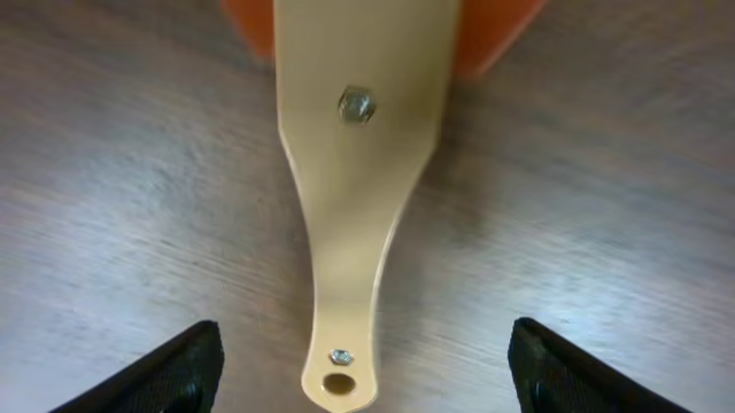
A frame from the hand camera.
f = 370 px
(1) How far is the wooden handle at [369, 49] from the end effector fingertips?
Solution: 68 mm
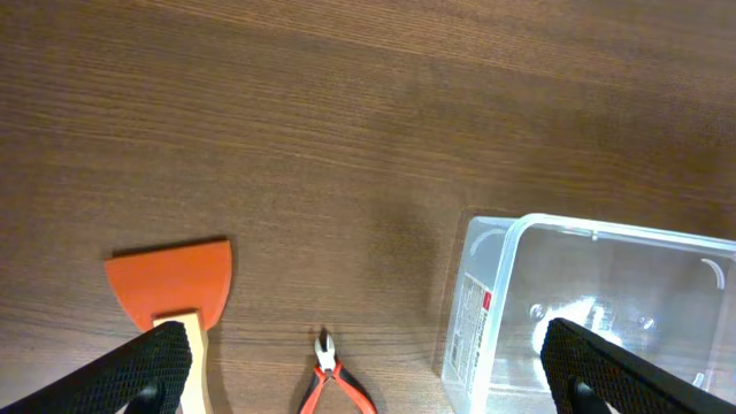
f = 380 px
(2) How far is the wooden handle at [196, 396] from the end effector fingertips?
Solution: 280 mm
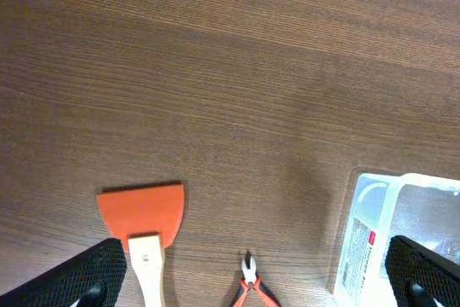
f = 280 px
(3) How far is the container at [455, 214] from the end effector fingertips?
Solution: 354 mm
